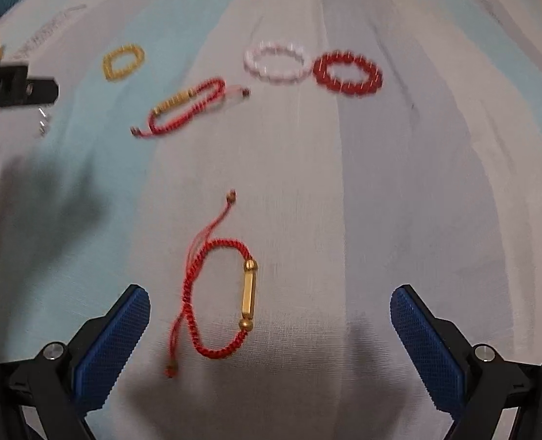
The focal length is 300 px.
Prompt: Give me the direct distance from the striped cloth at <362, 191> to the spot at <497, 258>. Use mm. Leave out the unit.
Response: 131

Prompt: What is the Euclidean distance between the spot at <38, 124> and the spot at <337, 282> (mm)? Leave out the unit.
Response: 335

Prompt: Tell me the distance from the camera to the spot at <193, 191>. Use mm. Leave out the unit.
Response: 210

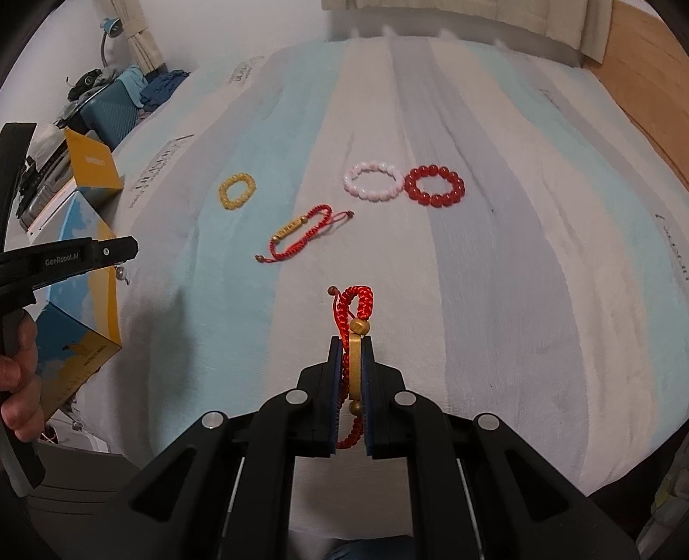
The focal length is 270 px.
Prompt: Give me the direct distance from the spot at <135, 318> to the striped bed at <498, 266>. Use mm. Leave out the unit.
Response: 407

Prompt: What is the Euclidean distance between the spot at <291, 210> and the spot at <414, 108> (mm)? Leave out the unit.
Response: 331

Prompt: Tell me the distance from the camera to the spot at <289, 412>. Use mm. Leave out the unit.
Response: 72

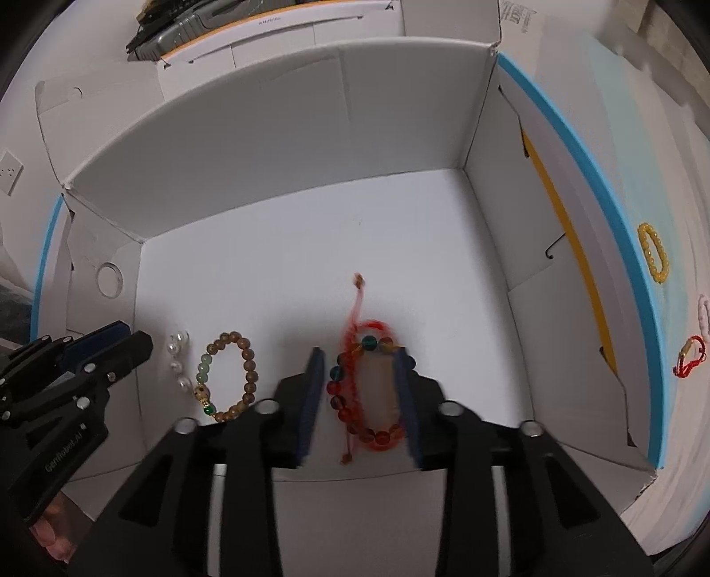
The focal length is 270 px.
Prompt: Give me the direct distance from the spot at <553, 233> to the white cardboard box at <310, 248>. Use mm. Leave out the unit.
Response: 161

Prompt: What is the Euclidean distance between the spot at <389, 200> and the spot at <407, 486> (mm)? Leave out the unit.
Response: 211

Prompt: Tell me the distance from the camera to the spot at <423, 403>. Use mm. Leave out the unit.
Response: 84

